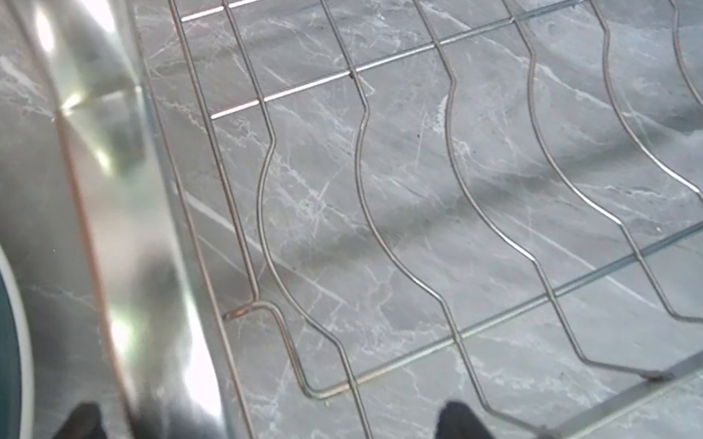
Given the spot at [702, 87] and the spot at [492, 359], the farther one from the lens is the spot at [702, 87].
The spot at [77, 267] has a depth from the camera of 21 cm.
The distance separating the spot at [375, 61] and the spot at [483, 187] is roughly 7 cm.
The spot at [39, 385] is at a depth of 20 cm.
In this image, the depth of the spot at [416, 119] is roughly 25 cm.
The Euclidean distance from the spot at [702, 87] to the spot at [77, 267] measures 29 cm.
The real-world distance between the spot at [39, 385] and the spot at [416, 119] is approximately 17 cm.
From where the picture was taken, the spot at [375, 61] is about 26 cm away.
